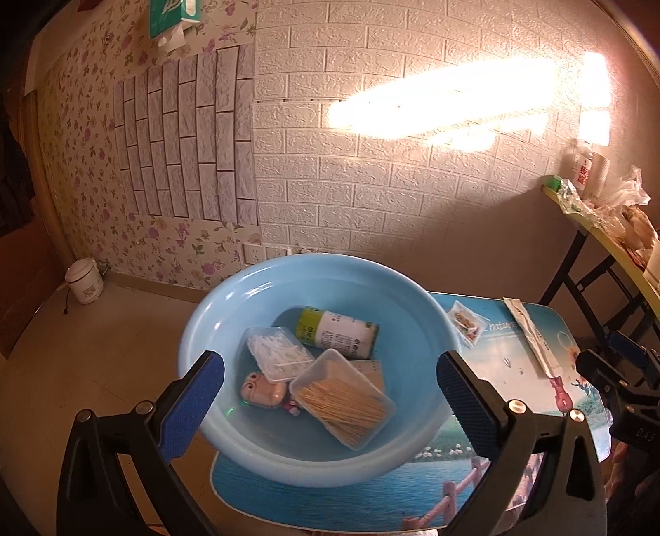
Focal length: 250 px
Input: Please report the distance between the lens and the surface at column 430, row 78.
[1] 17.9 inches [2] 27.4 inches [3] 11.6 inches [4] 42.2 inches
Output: [1] 17.9 inches
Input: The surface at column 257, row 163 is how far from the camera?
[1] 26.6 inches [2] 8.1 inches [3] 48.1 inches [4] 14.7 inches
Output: [1] 26.6 inches
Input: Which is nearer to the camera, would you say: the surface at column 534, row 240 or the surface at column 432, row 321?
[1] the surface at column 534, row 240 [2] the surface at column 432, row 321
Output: [2] the surface at column 432, row 321
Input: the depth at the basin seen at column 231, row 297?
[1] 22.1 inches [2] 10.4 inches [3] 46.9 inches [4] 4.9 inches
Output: [2] 10.4 inches
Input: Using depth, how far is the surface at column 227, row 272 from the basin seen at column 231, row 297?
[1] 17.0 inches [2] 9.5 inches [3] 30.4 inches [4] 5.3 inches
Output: [3] 30.4 inches
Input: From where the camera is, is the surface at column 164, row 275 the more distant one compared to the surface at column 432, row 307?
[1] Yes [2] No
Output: [1] Yes
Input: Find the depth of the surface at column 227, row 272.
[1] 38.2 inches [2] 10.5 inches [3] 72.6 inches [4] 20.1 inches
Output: [1] 38.2 inches
